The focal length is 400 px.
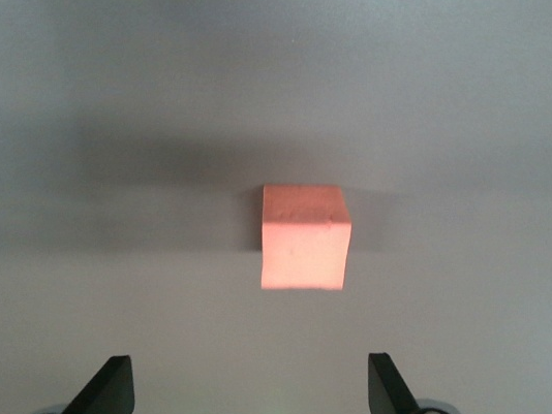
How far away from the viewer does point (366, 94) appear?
28.9cm

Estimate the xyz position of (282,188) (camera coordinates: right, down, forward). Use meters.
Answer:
(0.005, -0.015, 0.325)

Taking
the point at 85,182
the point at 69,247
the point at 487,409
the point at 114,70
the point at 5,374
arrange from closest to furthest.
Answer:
the point at 114,70
the point at 85,182
the point at 69,247
the point at 5,374
the point at 487,409

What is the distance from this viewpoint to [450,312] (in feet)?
1.306

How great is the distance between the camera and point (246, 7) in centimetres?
26.1

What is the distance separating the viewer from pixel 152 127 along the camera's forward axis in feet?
0.989

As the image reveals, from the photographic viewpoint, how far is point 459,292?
15.15 inches

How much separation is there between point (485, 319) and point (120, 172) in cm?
37.7

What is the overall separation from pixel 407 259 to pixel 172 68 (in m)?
0.256

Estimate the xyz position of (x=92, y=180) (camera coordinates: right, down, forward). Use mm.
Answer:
(-148, -22, 323)

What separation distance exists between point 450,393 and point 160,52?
474 millimetres

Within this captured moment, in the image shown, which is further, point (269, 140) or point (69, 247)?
point (69, 247)

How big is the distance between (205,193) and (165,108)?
7.4 centimetres

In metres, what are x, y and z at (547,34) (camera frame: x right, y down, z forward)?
(0.183, -0.116, 0.269)

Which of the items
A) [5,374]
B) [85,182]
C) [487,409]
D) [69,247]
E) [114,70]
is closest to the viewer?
[114,70]

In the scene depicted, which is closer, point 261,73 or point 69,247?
point 261,73

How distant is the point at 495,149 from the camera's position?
12.23 inches

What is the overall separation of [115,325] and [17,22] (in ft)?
0.924

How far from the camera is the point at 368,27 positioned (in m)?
0.267

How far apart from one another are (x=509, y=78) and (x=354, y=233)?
0.165m

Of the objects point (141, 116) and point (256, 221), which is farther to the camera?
point (256, 221)

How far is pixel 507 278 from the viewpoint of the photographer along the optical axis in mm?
376

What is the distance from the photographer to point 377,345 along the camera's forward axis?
422 millimetres
